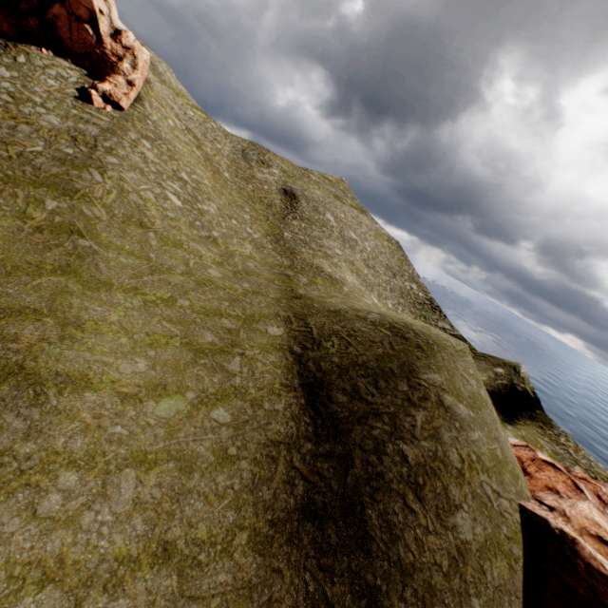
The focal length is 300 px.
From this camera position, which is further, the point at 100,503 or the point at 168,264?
the point at 168,264

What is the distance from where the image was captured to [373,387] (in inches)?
685

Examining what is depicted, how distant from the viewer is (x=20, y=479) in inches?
408

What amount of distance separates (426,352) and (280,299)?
11.6 m

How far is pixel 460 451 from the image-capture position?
16078mm

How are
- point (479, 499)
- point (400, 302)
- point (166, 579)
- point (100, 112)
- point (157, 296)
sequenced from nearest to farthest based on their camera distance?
point (166, 579), point (479, 499), point (157, 296), point (100, 112), point (400, 302)

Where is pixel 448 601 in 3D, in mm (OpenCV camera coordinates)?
(6080, 12499, 12758)

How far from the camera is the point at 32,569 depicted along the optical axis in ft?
30.7

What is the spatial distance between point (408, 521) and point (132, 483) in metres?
11.8

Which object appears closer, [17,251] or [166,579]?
[166,579]

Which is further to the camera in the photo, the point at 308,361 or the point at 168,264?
the point at 168,264

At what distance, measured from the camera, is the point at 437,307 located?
47.2 m

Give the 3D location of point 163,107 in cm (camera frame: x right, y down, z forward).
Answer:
(-1602, -2242, 3475)

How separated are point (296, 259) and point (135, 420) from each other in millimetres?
21981

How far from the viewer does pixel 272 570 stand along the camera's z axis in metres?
11.9

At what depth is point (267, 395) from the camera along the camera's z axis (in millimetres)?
16766

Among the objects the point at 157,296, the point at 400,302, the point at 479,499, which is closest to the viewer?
the point at 479,499

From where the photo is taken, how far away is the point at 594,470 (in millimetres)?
27969

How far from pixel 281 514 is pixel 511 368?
111ft

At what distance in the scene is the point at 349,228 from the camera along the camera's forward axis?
46.8 metres

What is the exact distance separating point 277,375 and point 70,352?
10047 mm

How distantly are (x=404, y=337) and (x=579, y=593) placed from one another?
1481 centimetres

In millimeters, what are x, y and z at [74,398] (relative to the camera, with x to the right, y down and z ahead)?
(-9451, 3894, 12523)
